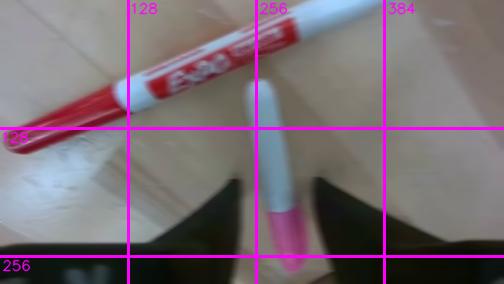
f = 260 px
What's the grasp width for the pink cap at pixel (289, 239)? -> around 1.5 cm
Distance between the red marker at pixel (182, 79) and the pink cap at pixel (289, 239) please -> around 7.5 cm
